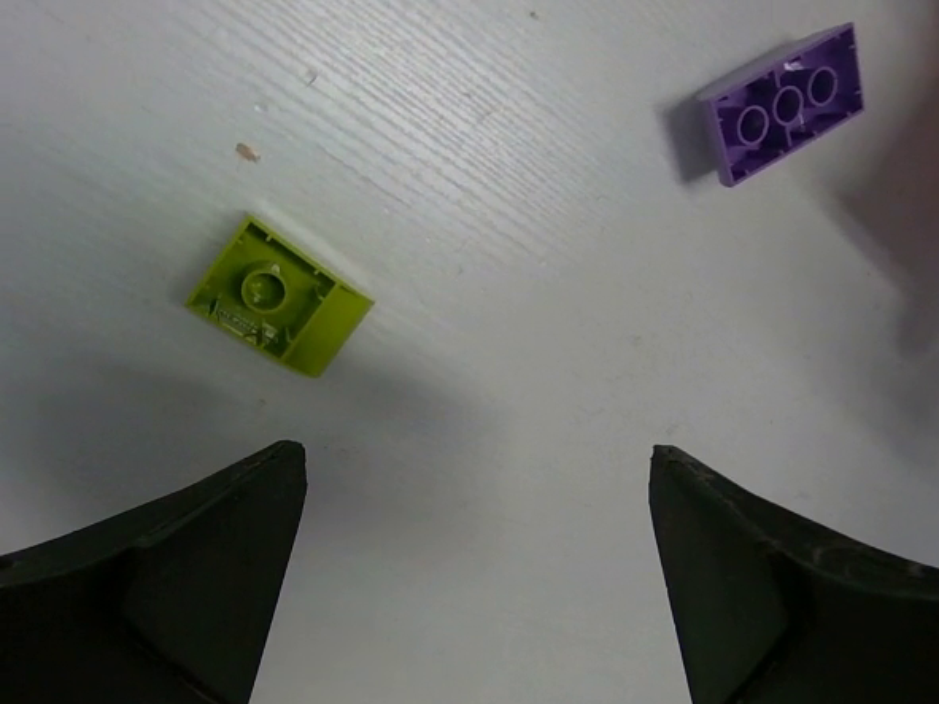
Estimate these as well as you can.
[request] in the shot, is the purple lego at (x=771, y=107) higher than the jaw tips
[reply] yes
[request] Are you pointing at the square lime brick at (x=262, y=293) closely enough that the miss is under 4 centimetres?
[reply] no
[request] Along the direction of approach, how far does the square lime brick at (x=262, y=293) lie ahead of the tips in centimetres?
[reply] 5.5
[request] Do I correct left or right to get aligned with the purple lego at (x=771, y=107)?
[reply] right
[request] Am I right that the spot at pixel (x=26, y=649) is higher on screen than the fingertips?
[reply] no
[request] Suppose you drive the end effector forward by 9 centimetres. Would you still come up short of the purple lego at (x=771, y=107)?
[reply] yes
